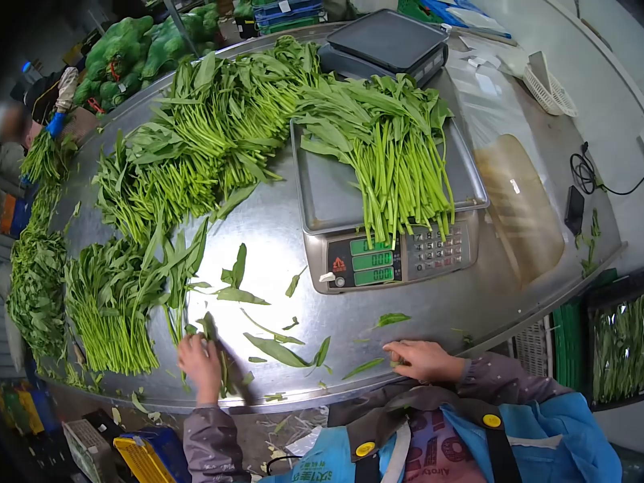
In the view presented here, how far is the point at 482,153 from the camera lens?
0.505 meters

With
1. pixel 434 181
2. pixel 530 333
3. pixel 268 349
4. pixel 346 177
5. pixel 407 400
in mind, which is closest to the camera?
pixel 407 400

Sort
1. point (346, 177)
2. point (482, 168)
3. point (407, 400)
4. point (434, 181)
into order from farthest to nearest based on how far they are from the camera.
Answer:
point (482, 168) > point (346, 177) > point (434, 181) > point (407, 400)

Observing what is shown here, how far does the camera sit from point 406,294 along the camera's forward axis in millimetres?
462

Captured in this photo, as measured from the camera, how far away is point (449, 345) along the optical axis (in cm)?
43.9

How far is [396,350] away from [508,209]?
0.438 meters

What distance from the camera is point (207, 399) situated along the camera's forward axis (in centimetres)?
33.0

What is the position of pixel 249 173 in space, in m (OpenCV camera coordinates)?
(-0.165, -0.154, 0.531)

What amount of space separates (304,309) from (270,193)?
26.2 centimetres

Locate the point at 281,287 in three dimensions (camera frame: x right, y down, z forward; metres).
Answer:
(-0.082, 0.091, 0.487)

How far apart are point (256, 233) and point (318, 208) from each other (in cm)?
18.2

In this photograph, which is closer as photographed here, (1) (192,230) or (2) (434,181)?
(2) (434,181)

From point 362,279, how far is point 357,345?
133 millimetres

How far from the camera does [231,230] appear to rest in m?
0.522

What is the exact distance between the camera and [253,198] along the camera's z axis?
0.537 meters

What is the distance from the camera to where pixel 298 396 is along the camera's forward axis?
0.431 metres

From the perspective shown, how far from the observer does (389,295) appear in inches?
18.50

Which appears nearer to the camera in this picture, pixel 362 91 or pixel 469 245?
pixel 362 91

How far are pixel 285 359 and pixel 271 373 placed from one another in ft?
0.158

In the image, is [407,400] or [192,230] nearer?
[407,400]

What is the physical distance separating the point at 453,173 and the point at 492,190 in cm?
20.4

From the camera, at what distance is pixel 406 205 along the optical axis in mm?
348

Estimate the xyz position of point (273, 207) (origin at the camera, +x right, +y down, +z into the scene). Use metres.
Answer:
(-0.106, -0.076, 0.534)
